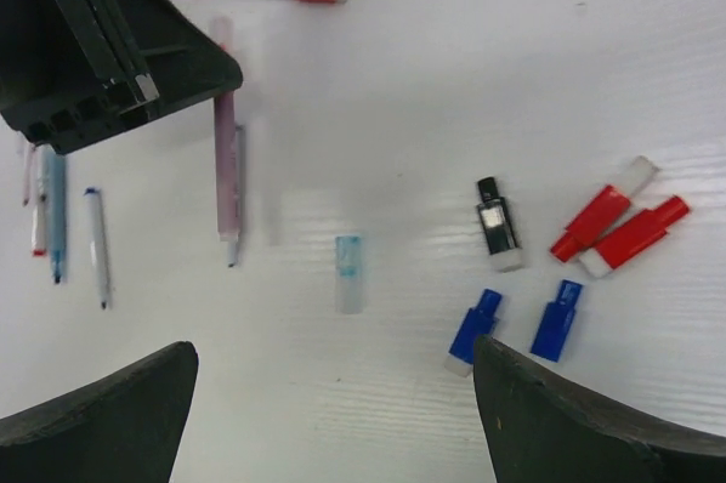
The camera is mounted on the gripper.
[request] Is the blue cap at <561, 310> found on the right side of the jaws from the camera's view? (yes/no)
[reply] Yes.
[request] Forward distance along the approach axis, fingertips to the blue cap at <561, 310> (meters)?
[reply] Roughly 0.036 m ahead of the tips.
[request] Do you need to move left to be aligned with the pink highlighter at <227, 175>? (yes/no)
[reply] Yes.
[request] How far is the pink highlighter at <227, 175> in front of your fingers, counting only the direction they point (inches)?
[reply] About 5.5 in, forward only.
